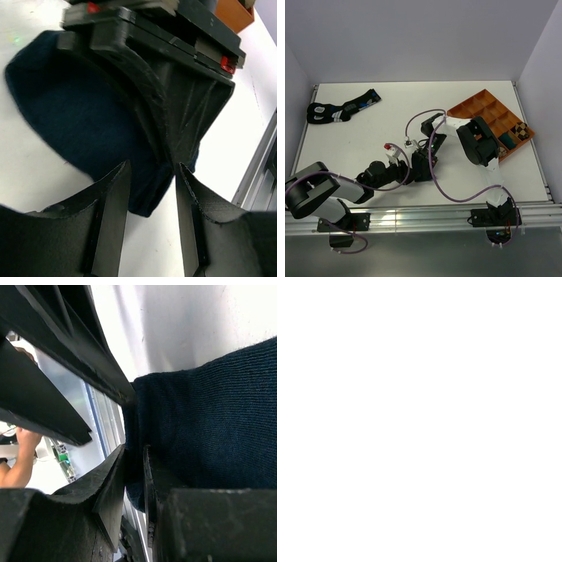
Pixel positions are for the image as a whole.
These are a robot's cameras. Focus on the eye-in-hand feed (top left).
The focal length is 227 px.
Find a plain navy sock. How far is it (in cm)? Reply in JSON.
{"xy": [70, 115], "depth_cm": 17.9}
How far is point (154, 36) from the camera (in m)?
0.101
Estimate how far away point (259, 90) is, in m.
0.423
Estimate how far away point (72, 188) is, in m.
0.169
